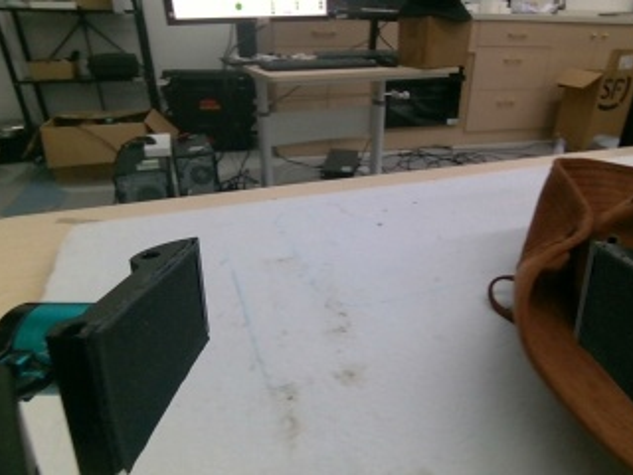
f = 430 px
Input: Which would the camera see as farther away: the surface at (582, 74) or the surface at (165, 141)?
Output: surface at (582, 74)
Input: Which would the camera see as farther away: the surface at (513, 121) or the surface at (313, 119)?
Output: surface at (513, 121)
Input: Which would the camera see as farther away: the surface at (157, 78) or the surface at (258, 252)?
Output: surface at (157, 78)
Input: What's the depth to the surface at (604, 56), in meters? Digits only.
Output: 2.90
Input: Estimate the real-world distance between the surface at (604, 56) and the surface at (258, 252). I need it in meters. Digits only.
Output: 3.55
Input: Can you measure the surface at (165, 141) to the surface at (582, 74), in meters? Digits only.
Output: 2.66
